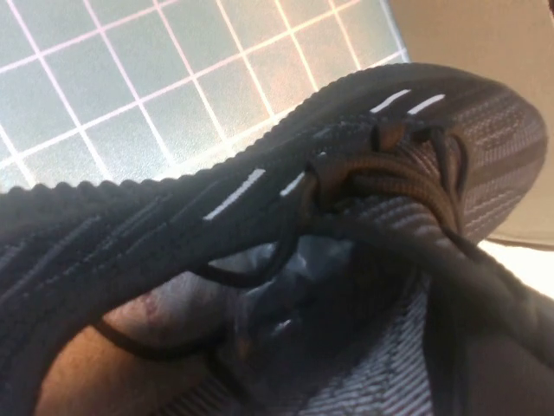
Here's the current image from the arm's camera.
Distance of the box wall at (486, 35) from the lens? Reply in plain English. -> I'd estimate 12.8 in.
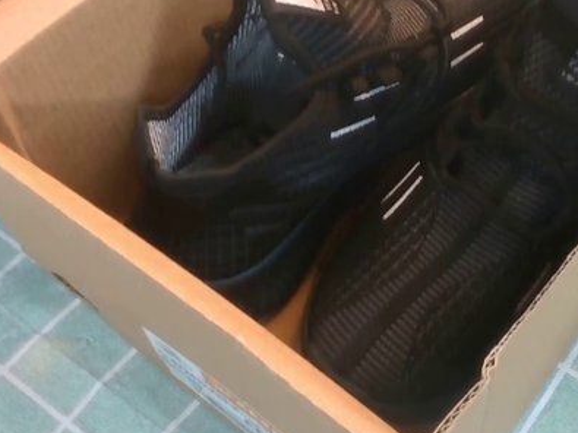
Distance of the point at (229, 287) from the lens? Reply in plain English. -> I'd estimate 14.9 in.
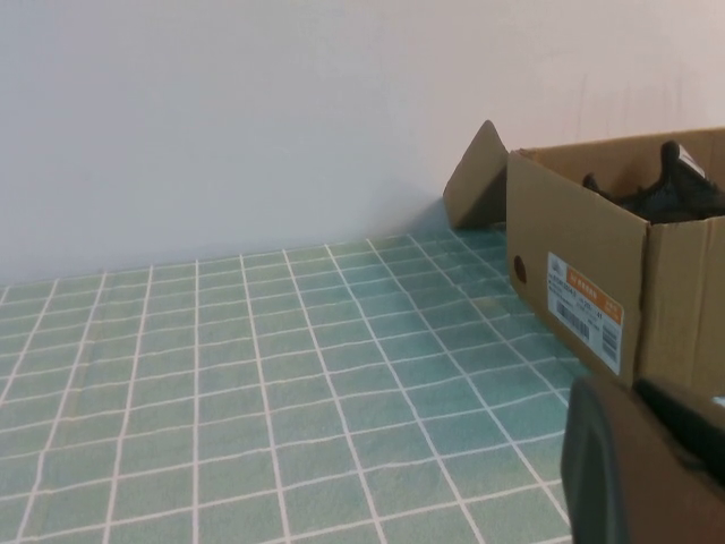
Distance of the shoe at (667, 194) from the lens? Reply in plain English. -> I'd estimate 22.3 in.
